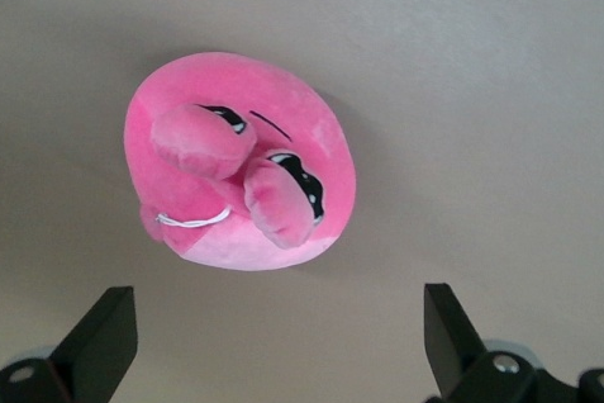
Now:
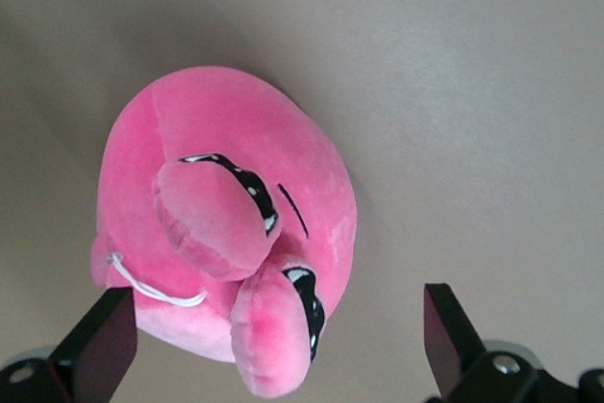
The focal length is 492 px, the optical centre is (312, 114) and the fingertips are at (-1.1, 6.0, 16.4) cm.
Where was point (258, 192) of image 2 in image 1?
[225, 113]
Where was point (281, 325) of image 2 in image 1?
[275, 188]
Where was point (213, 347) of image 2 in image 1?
[260, 250]
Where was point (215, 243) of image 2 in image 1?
[198, 148]
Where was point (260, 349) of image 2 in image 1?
[268, 211]
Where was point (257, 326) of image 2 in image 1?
[259, 197]
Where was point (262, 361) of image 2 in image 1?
[273, 218]
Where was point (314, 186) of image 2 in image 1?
[280, 103]
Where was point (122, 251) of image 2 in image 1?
[164, 210]
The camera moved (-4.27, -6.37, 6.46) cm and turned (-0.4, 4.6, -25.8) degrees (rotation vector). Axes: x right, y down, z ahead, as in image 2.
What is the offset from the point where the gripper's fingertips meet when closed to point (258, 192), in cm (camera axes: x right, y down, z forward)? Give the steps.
Match in image 1: (225, 113)
Lens distortion: small
Without the rotation = (225, 113) rotated by (0.4, -4.6, 25.8) degrees = (195, 62)
Shift in y = 62 - 192 = -130 px
Pixels from centre = 62 - 114 = -52 px
Depth = (focal length × move down - pixels from centre × move ahead) / shift = (492 × (-6.37) - (-52) × 6.46) / (-130) = (-3134.04 - (-335.92)) / (-130) = -2798.12 / (-130) = 21.5 cm
Right of the camera = (x - centre x) × depth / focal length = (258 - 312) × 21.5 / 492 = -2.4 cm
Down from the camera = (y - centre y) × depth / focal length = (192 - 114) × 21.5 / 492 = 3.4 cm
From the fingertips = (right, down, depth) - fingertips = (-2.4, 3.4, 21.5) - (-1.1, 6.0, 16.4) = (-1.3, -2.6, 5.1) cm
Is that point where the fingertips would close? no
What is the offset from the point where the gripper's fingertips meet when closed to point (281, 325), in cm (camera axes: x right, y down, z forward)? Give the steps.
Match in image 1: (275, 188)
Lens distortion: small
Without the rotation = (275, 188) rotated by (0.4, -4.6, 25.8) degrees = (208, 153)
Shift in y = 153 - 325 = -172 px
Pixels from centre = 153 - 114 = 39 px
Depth = (focal length × move down - pixels from centre × move ahead) / shift = (492 × (-6.37) - 39 × 6.46) / (-172) = (-3134.04 - 251.94) / (-172) = -3385.98 / (-172) = 19.7 cm
Right of the camera = (x - centre x) × depth / focal length = (281 - 312) × 19.7 / 492 = -1.2 cm
Down from the camera = (y - centre y) × depth / focal length = (325 - 114) × 19.7 / 492 = 8.4 cm
From the fingertips = (right, down, depth) - fingertips = (-1.2, 8.4, 19.7) - (-1.1, 6.0, 16.4) = (-0.1, 2.4, 3.3) cm
Is that point where the fingertips would close? no
